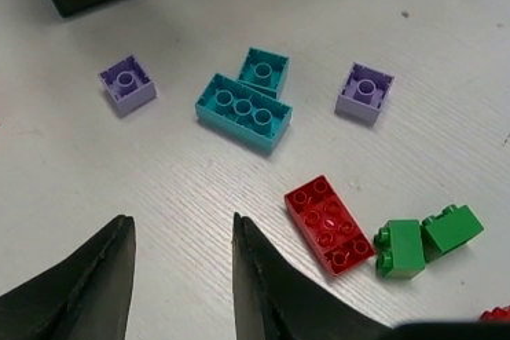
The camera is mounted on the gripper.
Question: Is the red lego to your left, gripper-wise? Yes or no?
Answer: No.

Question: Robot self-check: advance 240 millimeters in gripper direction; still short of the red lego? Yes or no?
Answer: No.

